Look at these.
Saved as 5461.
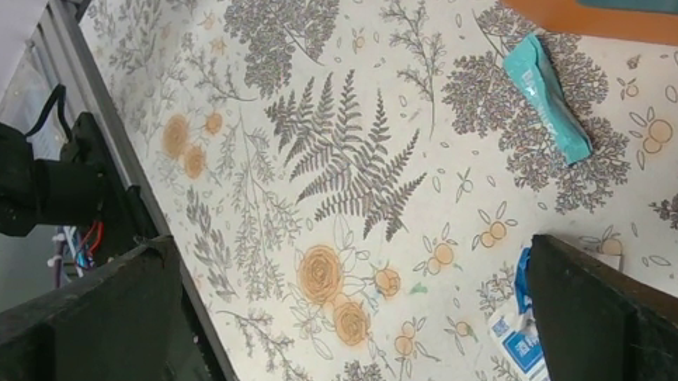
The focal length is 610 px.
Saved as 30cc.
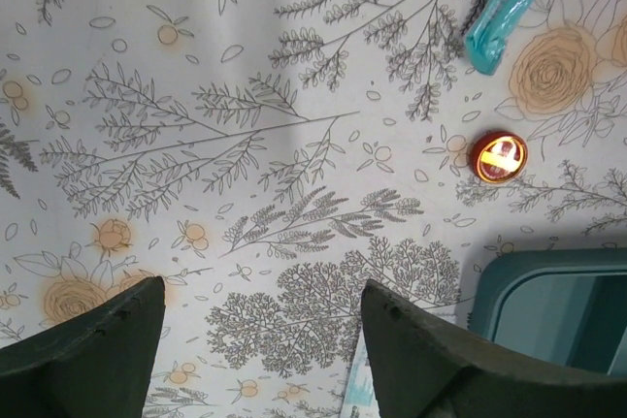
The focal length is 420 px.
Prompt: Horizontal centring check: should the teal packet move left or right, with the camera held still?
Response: left

